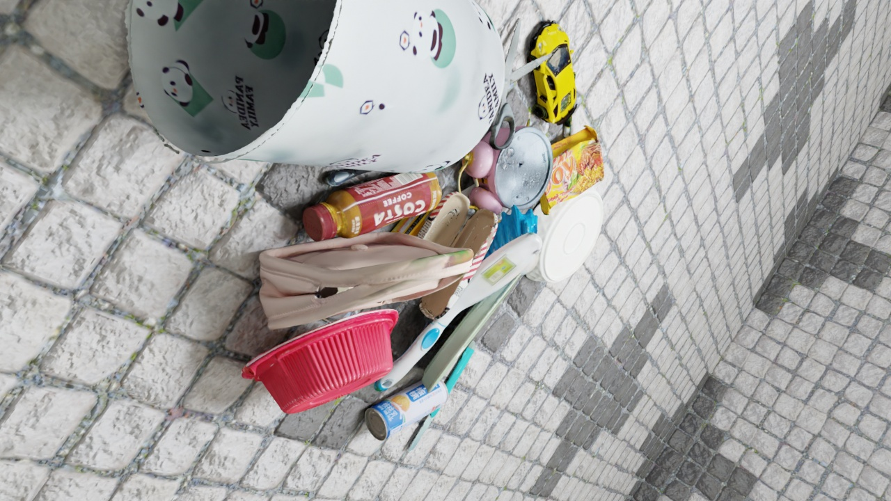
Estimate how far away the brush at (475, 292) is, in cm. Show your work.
Edge pixels: (527, 230), (389, 387)
Physical size across the view ~ 28.7 cm
Apparent size = sqrt((527 - 389)**2 + (387 - 230)**2) = 209 px
Focal length ~ 640 px
Distance from the camera = focal length * physical size / apparent size = 640 * 28.7 / 209 = 87.9 cm
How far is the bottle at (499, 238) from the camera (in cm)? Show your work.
Edge pixels: (463, 277), (537, 225)
Physical size across the view ~ 13.7 cm
Apparent size = sqrt((537 - 463)**2 + (277 - 225)**2) = 90 px
Distance from the camera = focal length * physical size / apparent size = 640 * 13.7 / 90 = 97.4 cm
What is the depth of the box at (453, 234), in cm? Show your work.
Edge pixels: (491, 211), (426, 317)
Physical size across the view ~ 16.2 cm
Apparent size = sqrt((491 - 426)**2 + (317 - 211)**2) = 124 px
Distance from the camera = focal length * physical size / apparent size = 640 * 16.2 / 124 = 83.6 cm
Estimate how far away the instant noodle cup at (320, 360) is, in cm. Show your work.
Edge pixels: (242, 376), (398, 314)
Physical size across the view ~ 19.5 cm
Apparent size = sqrt((398 - 242)**2 + (376 - 314)**2) = 168 px
Distance from the camera = focal length * physical size / apparent size = 640 * 19.5 / 168 = 74.3 cm
